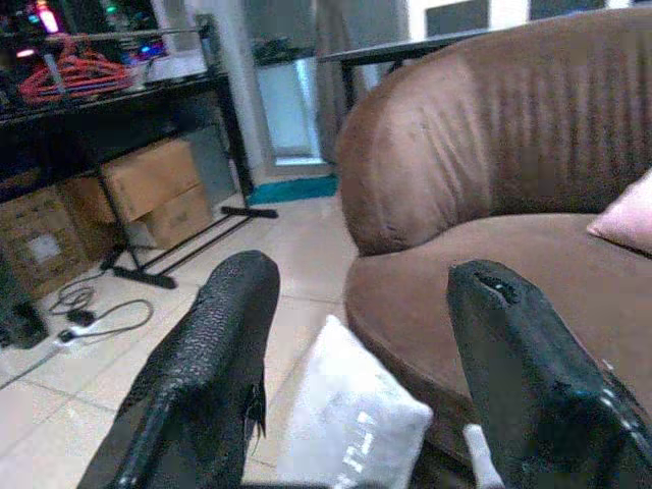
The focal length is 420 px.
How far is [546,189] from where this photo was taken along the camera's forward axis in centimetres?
84.0

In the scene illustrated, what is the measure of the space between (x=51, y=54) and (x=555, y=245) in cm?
151.8

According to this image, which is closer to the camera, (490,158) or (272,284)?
(272,284)

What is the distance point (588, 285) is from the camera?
569 millimetres

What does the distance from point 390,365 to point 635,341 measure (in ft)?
0.980

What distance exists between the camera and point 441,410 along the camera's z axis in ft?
1.784

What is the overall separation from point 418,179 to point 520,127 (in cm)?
24.4

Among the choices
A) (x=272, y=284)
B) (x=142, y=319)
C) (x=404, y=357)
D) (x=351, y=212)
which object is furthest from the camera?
(x=142, y=319)

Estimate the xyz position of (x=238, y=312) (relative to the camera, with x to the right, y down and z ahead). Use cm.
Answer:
(-1.6, 1.2, 7.2)

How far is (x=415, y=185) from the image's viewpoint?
779 mm

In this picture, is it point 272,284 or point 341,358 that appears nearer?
point 272,284

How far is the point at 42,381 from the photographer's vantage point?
120.5 cm

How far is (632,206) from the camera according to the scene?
622mm

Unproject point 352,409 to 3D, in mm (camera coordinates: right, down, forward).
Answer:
(25, 214, 540)

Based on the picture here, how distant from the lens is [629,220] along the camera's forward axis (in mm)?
623

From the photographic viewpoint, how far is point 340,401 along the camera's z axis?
1.828ft

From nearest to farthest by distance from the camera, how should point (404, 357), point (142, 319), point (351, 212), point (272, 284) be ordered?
point (272, 284) → point (404, 357) → point (351, 212) → point (142, 319)

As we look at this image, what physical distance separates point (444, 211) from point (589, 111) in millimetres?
324

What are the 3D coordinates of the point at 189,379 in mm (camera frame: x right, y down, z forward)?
(-21, 19, 59)

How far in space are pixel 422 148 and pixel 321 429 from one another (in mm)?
522

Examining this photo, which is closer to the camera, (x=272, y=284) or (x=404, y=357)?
(x=272, y=284)

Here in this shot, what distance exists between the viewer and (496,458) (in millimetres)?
75

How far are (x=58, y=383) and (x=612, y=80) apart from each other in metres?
1.544
